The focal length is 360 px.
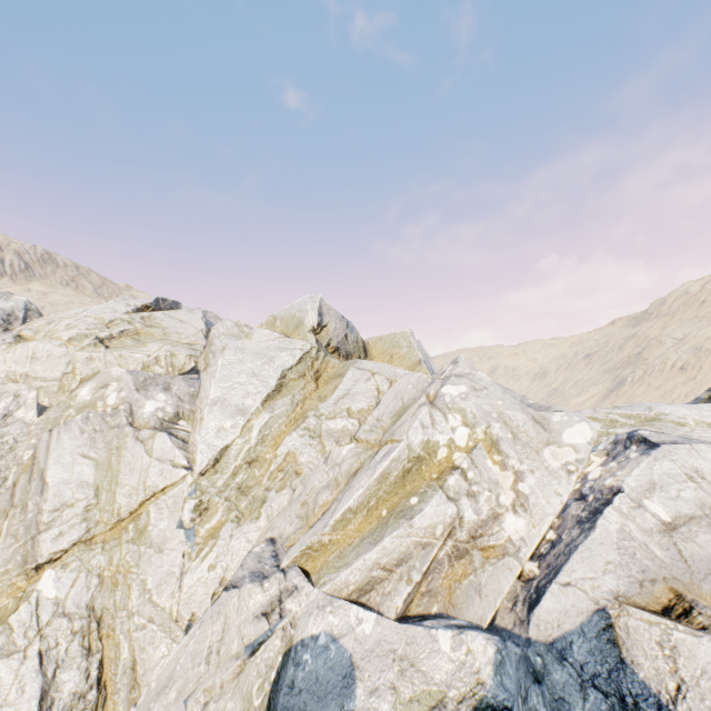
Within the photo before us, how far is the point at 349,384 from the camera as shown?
1553 cm

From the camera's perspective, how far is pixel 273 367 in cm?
1617

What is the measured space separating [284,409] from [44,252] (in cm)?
9441

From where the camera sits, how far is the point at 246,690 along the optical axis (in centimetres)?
673

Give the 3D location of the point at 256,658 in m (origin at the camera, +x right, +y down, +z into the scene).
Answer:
(-1.98, 6.01, 7.06)

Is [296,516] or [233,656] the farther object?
[296,516]

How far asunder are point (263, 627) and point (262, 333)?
12.5 meters

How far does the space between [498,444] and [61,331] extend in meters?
22.1

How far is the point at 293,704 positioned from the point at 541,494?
588cm

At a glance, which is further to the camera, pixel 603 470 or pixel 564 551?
pixel 603 470

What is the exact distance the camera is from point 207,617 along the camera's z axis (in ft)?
28.3

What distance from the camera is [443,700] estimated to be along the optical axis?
499 cm

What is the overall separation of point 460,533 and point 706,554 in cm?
416

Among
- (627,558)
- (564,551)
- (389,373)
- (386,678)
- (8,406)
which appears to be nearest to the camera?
(386,678)

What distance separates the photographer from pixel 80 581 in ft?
38.1

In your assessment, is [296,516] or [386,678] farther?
[296,516]

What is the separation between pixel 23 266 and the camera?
7019 centimetres

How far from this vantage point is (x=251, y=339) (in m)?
17.3

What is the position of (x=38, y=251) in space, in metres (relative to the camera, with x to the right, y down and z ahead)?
(-69.03, -22.61, 77.38)

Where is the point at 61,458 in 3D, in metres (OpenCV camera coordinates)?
(-11.50, 4.02, 13.91)

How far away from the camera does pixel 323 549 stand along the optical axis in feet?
28.7

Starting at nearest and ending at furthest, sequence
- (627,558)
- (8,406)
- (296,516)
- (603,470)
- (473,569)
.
(627,558), (473,569), (603,470), (296,516), (8,406)

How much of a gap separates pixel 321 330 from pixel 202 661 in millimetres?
13609
